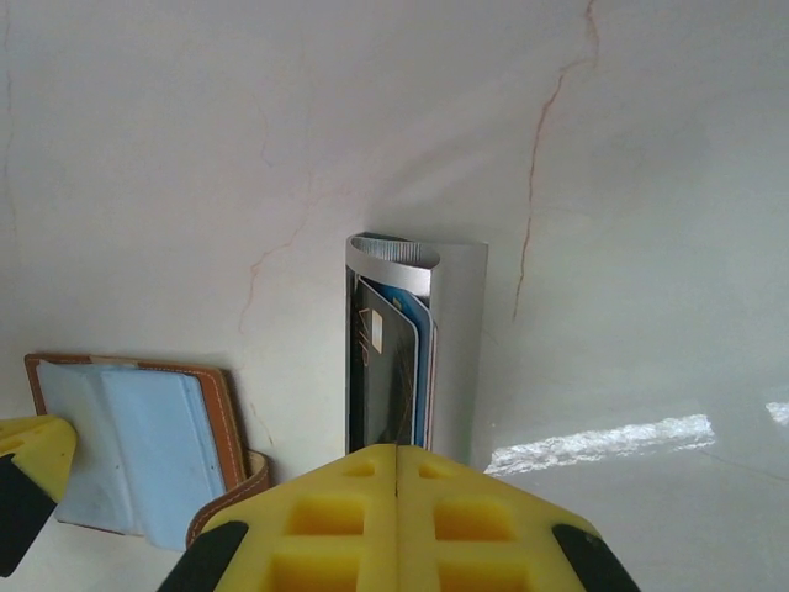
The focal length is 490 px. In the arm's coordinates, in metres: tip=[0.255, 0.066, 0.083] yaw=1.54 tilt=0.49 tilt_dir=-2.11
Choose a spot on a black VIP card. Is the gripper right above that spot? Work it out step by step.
Black VIP card: at (385, 342)
Going straight down, the gripper lands at: (492, 352)
Error right in the image ~ -0.024 m
Error up in the image ~ 0.008 m
Image right, in the arm's axes = (cos(yaw), sin(yaw)) = (cos(1.54), sin(1.54)) = (0.031, 1.000)
Image up, in the arm's axes = (-sin(yaw), cos(yaw)) = (-1.000, 0.031)
Move = error right * image right + error up * image up = -0.024 * (0.031, 1.000) + 0.008 * (-1.000, 0.031) = (-0.009, -0.024) m
Goal = tip + move = (0.255, 0.066) + (-0.009, -0.024) = (0.246, 0.042) m
Distance to move = sqrt((-0.009)**2 + (-0.024)**2) = 0.026 m
Lined up (within 0.02 m)? 0.026 >= 0.02, so no
